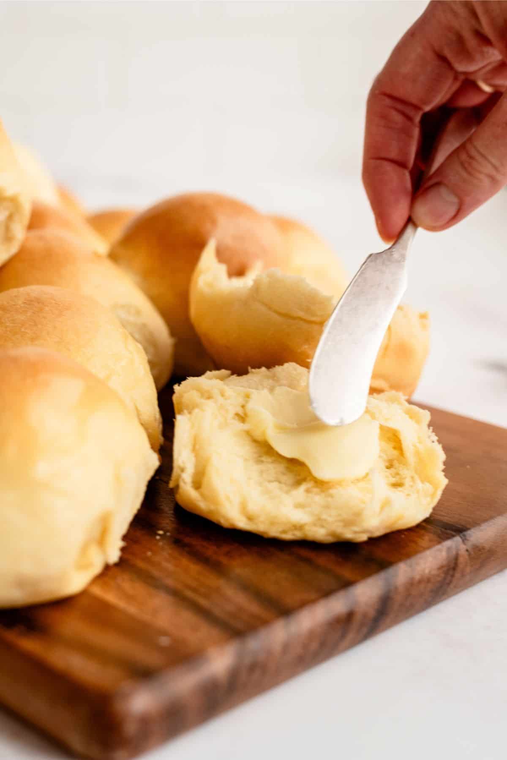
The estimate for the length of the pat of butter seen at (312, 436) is 36 millimetres.
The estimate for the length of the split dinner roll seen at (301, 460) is 71 millimetres.
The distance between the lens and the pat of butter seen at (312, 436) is 339 millimetres.
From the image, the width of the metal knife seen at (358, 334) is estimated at 16 millimetres.
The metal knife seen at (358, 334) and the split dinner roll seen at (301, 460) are 41 millimetres apart.
